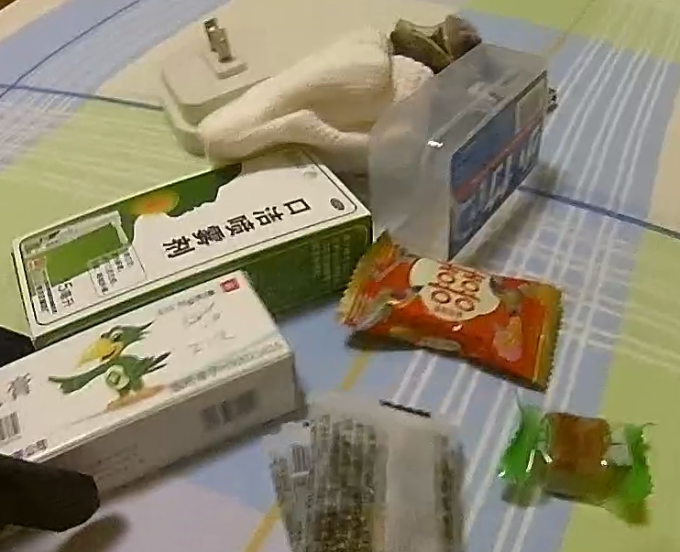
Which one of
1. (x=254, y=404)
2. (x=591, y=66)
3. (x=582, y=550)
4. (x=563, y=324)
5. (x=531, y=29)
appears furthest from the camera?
(x=531, y=29)

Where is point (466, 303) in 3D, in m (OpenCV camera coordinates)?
(0.039, 0.008, 0.212)

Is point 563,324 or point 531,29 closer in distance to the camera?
point 563,324

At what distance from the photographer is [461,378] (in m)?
0.208

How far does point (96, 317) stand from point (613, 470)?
0.153 metres

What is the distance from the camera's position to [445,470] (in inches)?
6.22

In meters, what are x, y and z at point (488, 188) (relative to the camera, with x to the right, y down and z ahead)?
(0.052, -0.032, 0.238)

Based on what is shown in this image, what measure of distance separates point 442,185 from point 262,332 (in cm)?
7.6

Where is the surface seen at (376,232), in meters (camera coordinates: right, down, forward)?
(0.012, -0.015, 0.237)

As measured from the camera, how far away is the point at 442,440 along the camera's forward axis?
168 mm

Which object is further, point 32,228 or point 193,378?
point 32,228

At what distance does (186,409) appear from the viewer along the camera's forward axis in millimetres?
175

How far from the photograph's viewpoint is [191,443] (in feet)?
0.603

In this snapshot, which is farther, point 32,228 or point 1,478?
point 32,228

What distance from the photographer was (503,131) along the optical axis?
23.3cm

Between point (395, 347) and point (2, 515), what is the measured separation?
0.130m

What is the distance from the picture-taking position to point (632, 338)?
0.219 meters

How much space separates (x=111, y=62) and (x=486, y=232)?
10.23 inches

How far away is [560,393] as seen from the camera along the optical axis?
0.203m

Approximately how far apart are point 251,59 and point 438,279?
0.160 metres

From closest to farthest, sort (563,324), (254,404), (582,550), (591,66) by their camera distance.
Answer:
(582,550) < (254,404) < (563,324) < (591,66)

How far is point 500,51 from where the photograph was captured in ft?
0.835

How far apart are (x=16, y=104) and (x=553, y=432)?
0.345 metres
